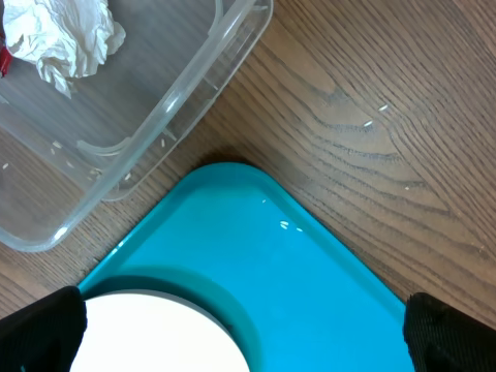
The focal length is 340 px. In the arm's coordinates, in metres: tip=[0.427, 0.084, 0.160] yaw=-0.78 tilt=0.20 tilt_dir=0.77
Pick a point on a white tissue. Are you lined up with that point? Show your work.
White tissue: at (64, 34)
Spot straight below the gripper: (245, 178)
Offset right in the image ≈ -0.102 m
Offset up in the image ≈ 0.092 m
Image right, in the arm's axes = (cos(yaw), sin(yaw)) = (cos(-0.78), sin(-0.78)) = (0.711, -0.703)
Image up, in the arm's axes = (-sin(yaw), cos(yaw)) = (0.703, 0.711)
Move = offset right · image right + offset up · image up = -0.102 · (0.711, -0.703) + 0.092 · (0.703, 0.711) = (-0.008, 0.137) m
Target = tip + move = (0.427, 0.084) + (-0.008, 0.137) = (0.419, 0.221) m
Distance to move = √((-0.008)² + 0.137²) = 0.137 m
Lined up (within 0.02 m)? 0.137 ≥ 0.02, so no
